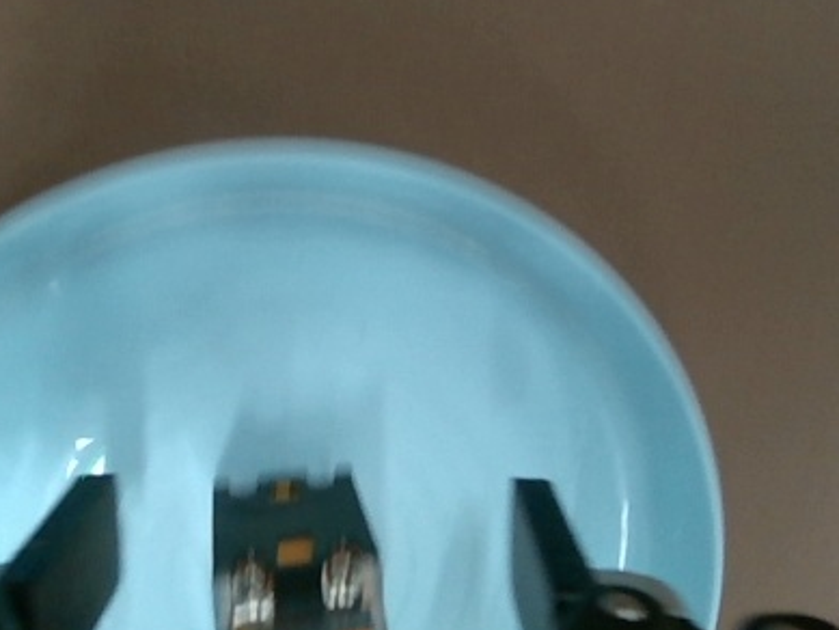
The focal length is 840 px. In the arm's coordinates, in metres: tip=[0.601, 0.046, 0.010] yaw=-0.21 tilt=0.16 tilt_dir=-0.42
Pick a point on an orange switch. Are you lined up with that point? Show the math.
Orange switch: pixel (296, 594)
Spot straight below the gripper: (314, 539)
Gap right in the picture ~ -0.005 m
Gap up in the picture ~ 0.000 m
Picture right, in the arm's axes = (cos(yaw), sin(yaw)) = (cos(-0.21), sin(-0.21)) = (0.978, -0.208)
Picture up, in the arm's axes = (-sin(yaw), cos(yaw)) = (0.208, 0.978)
Move = gap right * picture right + gap up * picture up = -0.005 * (0.978, -0.208) + 0.000 * (0.208, 0.978) = (-0.005, 0.001) m
Target = tip + move = (0.601, 0.046) + (-0.005, 0.001) = (0.596, 0.047) m
Distance to move = sqrt((-0.005)**2 + 0.001**2) = 0.005 m
Lined up (within 0.02 m)? 0.005 < 0.02, so yes
